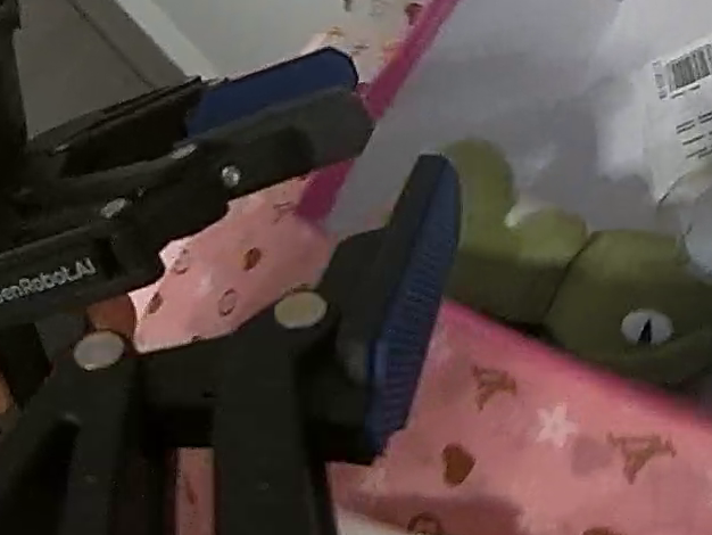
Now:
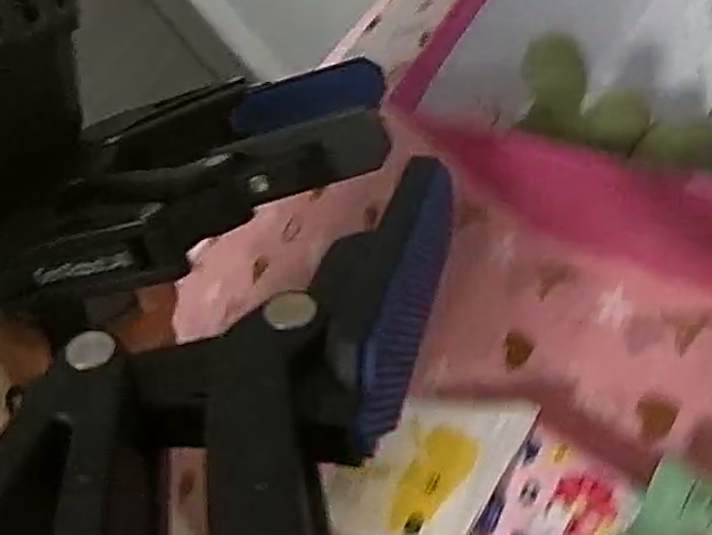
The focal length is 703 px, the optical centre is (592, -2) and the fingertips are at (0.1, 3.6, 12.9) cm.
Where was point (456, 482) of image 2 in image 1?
out of view
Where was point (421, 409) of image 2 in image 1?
[359, 530]
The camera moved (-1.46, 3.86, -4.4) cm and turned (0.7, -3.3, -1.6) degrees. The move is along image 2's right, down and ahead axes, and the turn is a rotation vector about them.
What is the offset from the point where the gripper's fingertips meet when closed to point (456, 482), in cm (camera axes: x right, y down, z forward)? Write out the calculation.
Same point in image 1: out of view, so can't triangulate
Depth by eye ≈ 21.5 cm
Right of the camera ≈ -5.1 cm
Down from the camera ≈ 18.2 cm
From the fingertips = (right, down, depth) - fingertips = (-5.1, 18.2, 21.5) - (0.1, 3.6, 12.9) = (-5.2, 14.6, 8.6) cm
Between the fingers? no
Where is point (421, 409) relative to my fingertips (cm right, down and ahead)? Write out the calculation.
Same point in image 1: (359, 530)
Lens distortion: too large to triangulate
Depth by eye ≈ 25.8 cm
Right of the camera ≈ -7.3 cm
Down from the camera ≈ 17.6 cm
From the fingertips = (right, down, depth) - fingertips = (-7.3, 17.6, 25.8) - (0.1, 3.6, 12.9) = (-7.4, 14.0, 12.9) cm
Between the fingers? no
